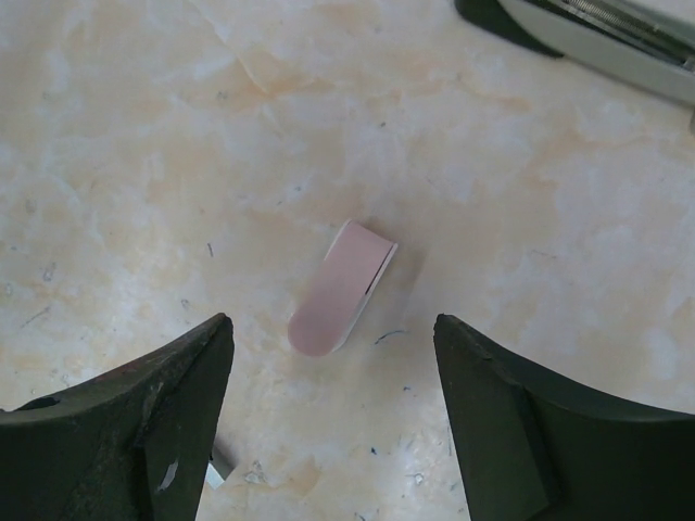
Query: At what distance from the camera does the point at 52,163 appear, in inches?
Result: Somewhere near 9.1 inches.
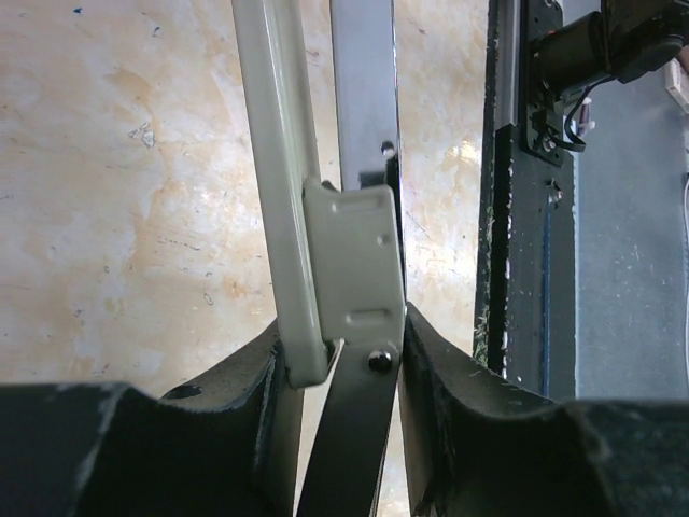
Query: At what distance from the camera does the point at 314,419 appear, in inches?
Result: Somewhere near 9.8 inches.
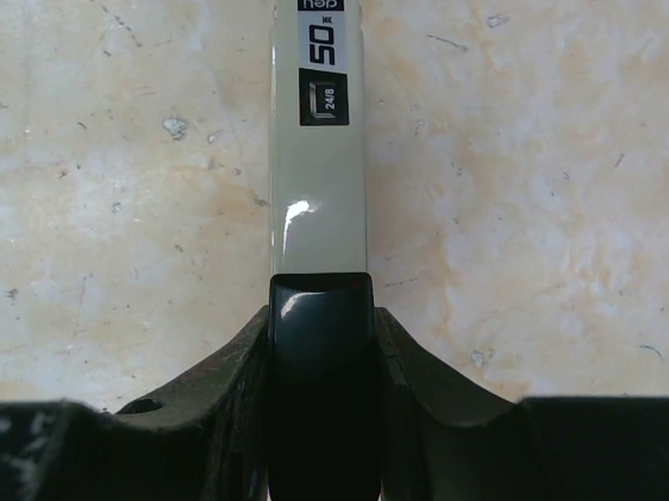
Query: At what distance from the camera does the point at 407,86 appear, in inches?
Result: Somewhere near 7.9 inches.
